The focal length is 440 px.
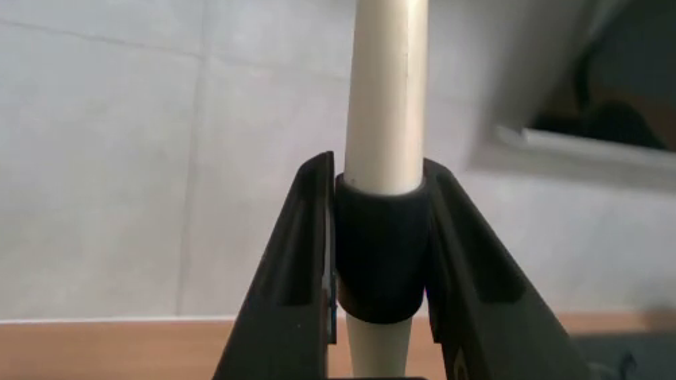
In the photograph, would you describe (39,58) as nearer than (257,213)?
Yes

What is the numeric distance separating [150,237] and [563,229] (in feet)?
2.573

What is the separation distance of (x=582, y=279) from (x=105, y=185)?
3.243 feet

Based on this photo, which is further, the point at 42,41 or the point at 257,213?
the point at 257,213

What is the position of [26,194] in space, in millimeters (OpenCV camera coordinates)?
(-393, 6, 550)

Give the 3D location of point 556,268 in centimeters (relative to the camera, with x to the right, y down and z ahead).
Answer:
(48.2, 17.3, 94.7)

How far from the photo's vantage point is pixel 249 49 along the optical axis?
1.825ft

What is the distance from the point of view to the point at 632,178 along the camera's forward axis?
86.5 cm

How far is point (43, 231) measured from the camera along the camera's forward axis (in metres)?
0.576

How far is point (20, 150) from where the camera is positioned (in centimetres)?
52.6

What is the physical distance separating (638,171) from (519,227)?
0.881 ft

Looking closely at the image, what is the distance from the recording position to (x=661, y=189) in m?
0.900

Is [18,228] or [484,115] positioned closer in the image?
[18,228]

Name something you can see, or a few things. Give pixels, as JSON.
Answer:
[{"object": "cream handle", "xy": [391, 66]}]

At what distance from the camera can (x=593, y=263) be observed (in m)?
0.975

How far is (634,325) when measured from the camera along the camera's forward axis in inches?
40.03

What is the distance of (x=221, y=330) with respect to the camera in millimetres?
656

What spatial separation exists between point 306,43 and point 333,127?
124 millimetres
